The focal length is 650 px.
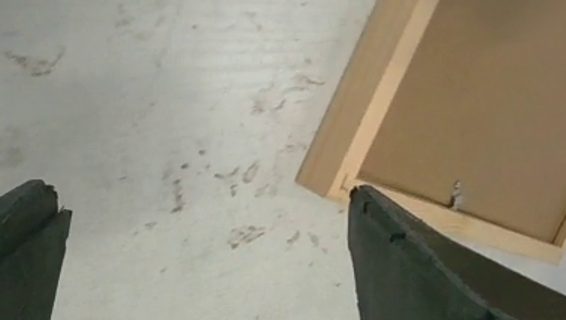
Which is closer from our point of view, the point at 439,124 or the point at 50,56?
the point at 50,56

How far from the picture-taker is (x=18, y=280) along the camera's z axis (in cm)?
12.0

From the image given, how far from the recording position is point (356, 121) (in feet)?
0.98

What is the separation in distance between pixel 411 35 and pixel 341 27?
32 mm

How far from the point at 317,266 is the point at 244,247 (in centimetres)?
6.1

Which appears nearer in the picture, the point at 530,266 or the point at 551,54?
the point at 551,54

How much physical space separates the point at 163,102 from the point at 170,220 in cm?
5.3

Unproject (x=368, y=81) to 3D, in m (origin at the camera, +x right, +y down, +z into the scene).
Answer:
(0.038, -0.036, 0.299)

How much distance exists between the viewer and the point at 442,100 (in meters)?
0.36

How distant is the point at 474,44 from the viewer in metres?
0.36

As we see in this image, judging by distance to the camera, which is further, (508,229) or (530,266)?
(530,266)

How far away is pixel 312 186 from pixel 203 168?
2.46 inches

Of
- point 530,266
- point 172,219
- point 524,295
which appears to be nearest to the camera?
point 524,295

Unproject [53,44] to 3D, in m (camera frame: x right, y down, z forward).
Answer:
(-0.074, -0.037, 0.200)

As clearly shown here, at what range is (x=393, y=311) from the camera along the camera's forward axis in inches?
4.66

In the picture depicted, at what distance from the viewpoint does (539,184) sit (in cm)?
49.0

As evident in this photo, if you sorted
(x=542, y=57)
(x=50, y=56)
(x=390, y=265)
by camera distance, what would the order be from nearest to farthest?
(x=390, y=265) → (x=50, y=56) → (x=542, y=57)

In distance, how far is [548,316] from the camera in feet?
0.26

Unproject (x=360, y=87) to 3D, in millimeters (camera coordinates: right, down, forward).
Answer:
(35, -34, 301)

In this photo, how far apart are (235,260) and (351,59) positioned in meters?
0.11

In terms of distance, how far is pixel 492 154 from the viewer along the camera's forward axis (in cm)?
42.1

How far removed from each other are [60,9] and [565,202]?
0.46 m

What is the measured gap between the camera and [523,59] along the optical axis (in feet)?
1.32
